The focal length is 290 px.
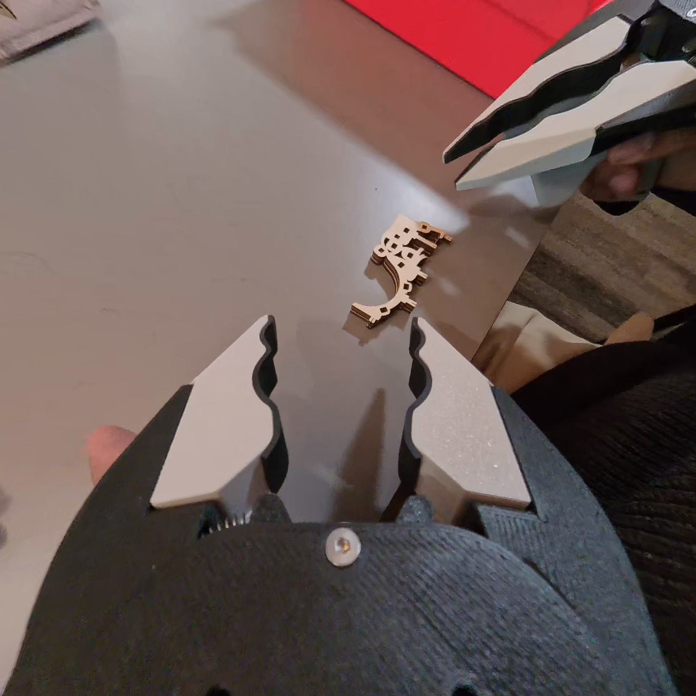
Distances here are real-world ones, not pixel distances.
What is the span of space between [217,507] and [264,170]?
0.219 meters

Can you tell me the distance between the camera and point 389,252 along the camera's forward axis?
0.609ft

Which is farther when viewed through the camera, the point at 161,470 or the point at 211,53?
the point at 211,53

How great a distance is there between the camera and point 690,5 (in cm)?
13.6

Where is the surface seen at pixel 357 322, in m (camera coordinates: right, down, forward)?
(0.006, -0.016, 0.177)

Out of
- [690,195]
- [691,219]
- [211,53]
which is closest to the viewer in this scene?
[690,195]

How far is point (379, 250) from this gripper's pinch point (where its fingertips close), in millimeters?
63

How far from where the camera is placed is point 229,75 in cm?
23.6

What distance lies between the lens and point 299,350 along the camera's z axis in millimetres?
166

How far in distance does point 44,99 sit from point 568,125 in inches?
13.11

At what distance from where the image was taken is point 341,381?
0.163 metres

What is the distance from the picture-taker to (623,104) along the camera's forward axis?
13.8cm

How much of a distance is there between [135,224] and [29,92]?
0.456 ft

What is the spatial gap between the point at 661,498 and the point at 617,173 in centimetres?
18.8

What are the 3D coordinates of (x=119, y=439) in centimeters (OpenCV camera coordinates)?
(-10.9, 4.3, 13.9)

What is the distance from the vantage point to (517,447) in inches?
2.83

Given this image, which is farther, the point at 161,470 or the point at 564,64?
the point at 564,64

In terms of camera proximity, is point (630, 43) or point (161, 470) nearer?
point (161, 470)

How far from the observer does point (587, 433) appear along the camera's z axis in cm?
16.0

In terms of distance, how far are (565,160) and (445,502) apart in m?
0.185

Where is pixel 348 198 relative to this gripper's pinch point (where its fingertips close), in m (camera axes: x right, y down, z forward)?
(0.000, -0.092, 0.056)

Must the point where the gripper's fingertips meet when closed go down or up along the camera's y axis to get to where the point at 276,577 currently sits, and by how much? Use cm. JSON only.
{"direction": "down", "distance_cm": 5.1}

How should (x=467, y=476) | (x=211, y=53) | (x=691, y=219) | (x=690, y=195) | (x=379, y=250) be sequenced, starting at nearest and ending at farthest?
(x=467, y=476) → (x=379, y=250) → (x=690, y=195) → (x=211, y=53) → (x=691, y=219)

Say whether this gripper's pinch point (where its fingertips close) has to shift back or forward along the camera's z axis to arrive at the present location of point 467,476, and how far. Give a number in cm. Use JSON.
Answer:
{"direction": "back", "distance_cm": 8.7}

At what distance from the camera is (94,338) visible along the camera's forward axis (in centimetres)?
15.4

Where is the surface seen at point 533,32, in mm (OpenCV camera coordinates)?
(139, -236, 219)

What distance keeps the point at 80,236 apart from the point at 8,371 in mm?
83
